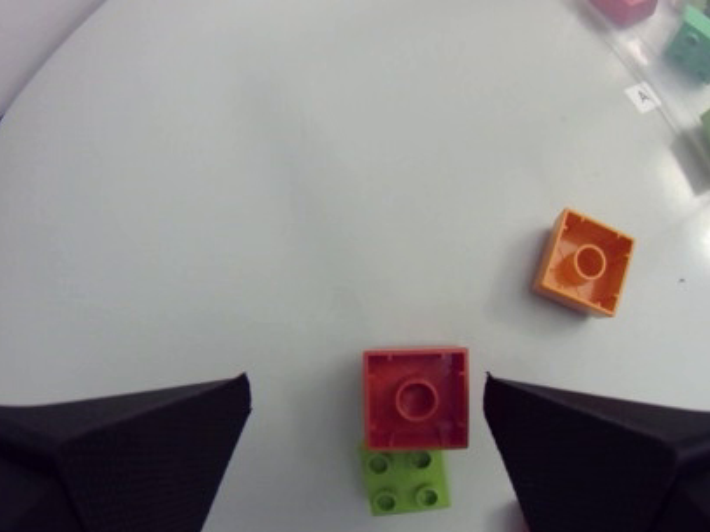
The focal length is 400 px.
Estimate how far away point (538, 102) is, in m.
0.159
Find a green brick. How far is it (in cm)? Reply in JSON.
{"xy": [403, 473], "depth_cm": 13.5}
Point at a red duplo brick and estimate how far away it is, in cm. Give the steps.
Location: (414, 377)
Endpoints: (365, 400), (466, 397)
Apparent size = sqrt((466 - 365)^2 + (400 - 397)^2) = 101 px
Real size ≈ 3.1 cm
Distance from the camera = focal length * real size / apparent size = 400 * 3.1 / 101 = 12.3 cm
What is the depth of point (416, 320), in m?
0.160
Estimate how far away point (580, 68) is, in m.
0.155
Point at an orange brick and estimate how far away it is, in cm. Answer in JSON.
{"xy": [585, 260], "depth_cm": 13.1}
